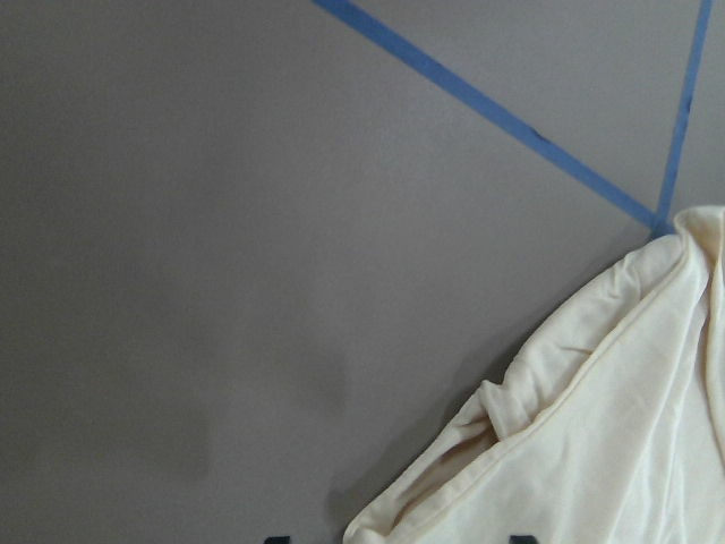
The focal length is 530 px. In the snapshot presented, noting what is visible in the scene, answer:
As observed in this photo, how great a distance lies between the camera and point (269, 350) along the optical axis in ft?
0.63

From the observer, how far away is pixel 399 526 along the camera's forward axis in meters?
0.20

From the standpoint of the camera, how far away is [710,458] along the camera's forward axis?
0.29 meters

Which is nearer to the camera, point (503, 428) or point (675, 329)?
point (503, 428)

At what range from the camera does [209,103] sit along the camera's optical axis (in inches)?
7.38

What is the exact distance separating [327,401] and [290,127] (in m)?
0.11

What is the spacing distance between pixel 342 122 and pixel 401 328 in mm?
86

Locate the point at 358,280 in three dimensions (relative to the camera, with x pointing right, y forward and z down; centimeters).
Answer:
(-0.2, 21.0, 0.2)

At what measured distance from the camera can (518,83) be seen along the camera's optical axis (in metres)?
0.25

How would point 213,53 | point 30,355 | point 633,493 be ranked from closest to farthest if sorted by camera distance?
point 30,355
point 213,53
point 633,493

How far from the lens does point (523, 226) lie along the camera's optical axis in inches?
9.82

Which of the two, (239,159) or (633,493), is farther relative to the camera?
(633,493)

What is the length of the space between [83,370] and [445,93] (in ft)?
0.59

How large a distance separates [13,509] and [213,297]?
0.283ft

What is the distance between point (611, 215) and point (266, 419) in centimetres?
20.4

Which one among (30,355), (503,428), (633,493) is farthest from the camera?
(633,493)

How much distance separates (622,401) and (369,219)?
152mm

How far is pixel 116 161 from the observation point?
17.3 cm

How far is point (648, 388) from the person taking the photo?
0.26 meters

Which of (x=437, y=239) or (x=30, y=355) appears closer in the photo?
(x=30, y=355)

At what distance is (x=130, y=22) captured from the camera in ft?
0.58

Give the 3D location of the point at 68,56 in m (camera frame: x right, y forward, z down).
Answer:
(-0.095, 0.169, -0.070)

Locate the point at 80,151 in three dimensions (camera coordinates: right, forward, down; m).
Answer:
(-0.091, 0.169, -0.040)
